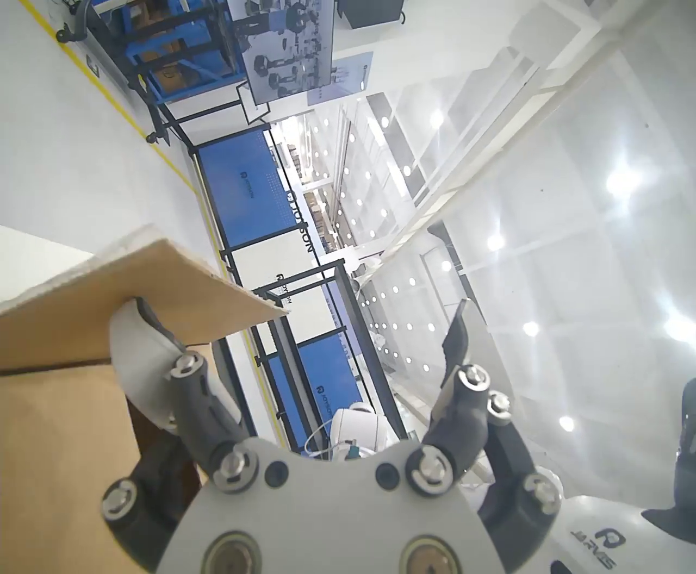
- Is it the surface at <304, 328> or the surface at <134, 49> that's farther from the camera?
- the surface at <304, 328>
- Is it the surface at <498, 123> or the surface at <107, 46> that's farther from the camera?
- the surface at <498, 123>
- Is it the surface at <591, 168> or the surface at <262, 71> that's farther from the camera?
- the surface at <591, 168>
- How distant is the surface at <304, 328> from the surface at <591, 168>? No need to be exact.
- 4.3 metres
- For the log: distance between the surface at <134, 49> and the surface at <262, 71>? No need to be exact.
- 1.0 metres
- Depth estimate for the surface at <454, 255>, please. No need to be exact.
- 5.2 metres
